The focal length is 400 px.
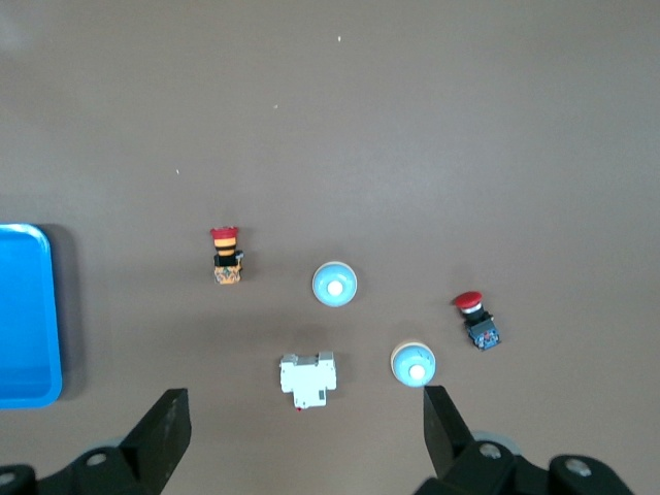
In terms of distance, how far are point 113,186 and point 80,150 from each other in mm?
68

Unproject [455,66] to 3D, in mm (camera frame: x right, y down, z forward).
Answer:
(171, -254, 552)

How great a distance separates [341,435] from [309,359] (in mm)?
135

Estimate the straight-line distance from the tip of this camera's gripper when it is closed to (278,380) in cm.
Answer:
45.7

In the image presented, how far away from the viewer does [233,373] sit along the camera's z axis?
59.4 centimetres

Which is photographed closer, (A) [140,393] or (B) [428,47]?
(B) [428,47]

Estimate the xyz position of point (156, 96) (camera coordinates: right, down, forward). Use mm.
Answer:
(-248, -215, 558)

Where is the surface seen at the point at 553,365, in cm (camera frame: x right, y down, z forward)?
(32.9, 17.3, 59.0)

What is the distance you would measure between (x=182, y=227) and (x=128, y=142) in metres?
0.141

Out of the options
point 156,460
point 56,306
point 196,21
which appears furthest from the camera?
point 56,306

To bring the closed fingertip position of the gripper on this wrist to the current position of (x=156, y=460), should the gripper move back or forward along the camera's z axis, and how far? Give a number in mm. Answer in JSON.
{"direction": "back", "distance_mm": 43}

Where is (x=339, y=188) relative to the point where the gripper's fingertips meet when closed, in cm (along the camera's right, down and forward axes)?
(2.2, -14.7, 40.5)

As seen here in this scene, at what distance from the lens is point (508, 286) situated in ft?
1.901

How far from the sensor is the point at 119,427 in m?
0.602

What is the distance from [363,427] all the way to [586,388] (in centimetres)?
33.9

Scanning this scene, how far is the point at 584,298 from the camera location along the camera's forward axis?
1.902 ft

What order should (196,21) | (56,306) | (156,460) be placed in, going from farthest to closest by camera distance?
(56,306), (196,21), (156,460)

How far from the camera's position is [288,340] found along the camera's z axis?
1.934 feet

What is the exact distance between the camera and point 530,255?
1.886ft

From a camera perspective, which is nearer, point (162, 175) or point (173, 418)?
point (173, 418)

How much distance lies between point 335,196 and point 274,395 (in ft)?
1.015

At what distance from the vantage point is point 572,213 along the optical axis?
0.569 meters

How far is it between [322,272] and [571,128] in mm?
406

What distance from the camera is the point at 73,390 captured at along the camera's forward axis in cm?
59.7

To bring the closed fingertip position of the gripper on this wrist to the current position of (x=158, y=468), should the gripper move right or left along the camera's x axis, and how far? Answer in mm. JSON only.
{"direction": "left", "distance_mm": 43}

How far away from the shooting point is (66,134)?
0.563 metres

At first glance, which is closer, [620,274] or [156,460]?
[156,460]
